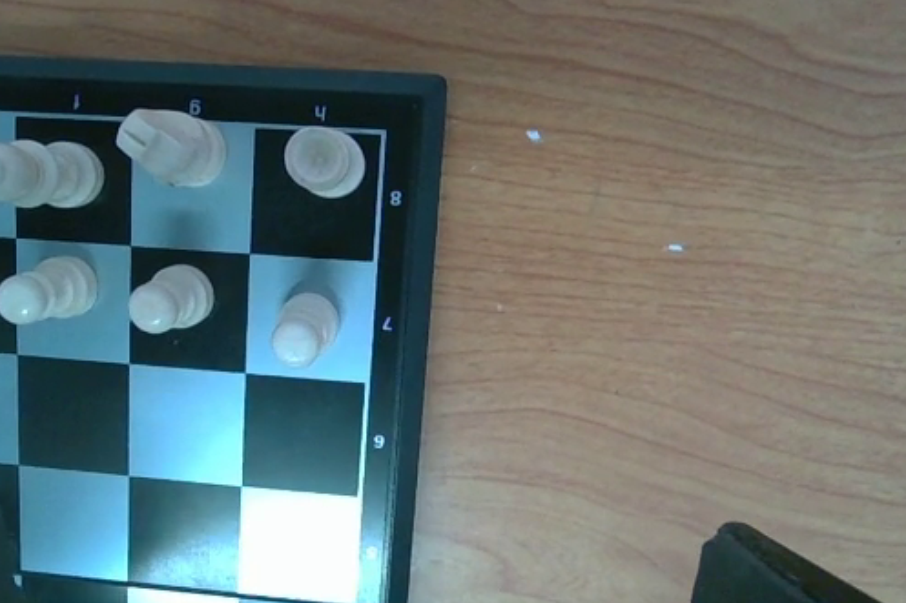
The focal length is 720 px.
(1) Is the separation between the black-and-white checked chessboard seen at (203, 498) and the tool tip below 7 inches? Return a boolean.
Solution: True
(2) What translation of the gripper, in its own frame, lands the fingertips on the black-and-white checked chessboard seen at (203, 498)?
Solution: 1.7 inches left, 2.4 inches down and 3.2 inches forward
